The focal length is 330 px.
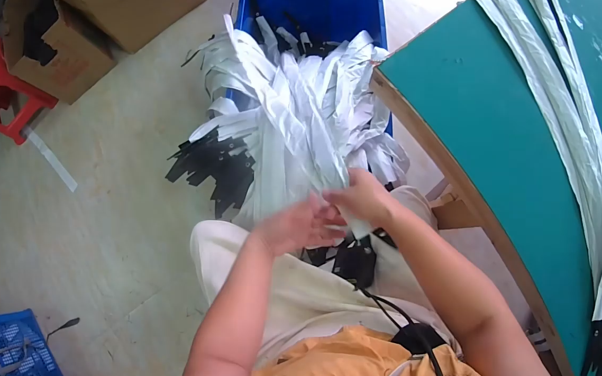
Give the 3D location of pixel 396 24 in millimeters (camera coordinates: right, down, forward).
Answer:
(407, -664, 1173)

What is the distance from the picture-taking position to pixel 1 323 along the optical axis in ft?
2.84

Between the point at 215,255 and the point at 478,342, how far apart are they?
1.496 feet

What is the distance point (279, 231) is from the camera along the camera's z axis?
1.447ft

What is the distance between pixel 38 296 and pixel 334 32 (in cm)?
173.2

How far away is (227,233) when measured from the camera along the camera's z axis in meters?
0.60

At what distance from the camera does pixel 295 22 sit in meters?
1.02

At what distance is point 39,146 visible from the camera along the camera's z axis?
1167 millimetres

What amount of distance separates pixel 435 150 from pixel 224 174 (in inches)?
18.44

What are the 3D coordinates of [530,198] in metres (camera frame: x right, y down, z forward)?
(0.346, 0.017, 0.398)

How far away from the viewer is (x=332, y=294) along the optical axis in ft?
1.68

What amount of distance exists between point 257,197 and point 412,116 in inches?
13.87

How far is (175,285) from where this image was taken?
110.7 cm

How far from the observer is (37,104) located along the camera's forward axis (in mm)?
1135

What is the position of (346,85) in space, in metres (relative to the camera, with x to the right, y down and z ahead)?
(0.102, -0.223, 0.684)

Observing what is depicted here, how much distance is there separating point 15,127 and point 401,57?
1.70 m

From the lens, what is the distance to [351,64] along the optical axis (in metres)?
0.78
